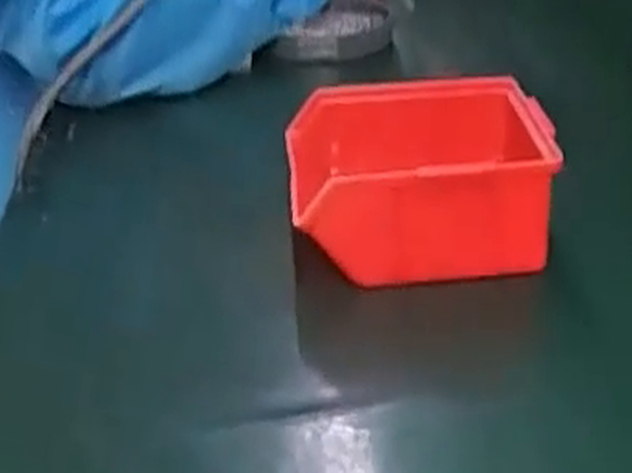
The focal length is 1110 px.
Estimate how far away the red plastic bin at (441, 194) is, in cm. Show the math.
Edge pixels: (286, 160), (564, 160)
Actual span: about 15.2 cm
Span in the image = 564 - 286 = 278 px
Distance = focal length * actual span / span in the image = 1110 * 15.2 / 278 = 60.7 cm
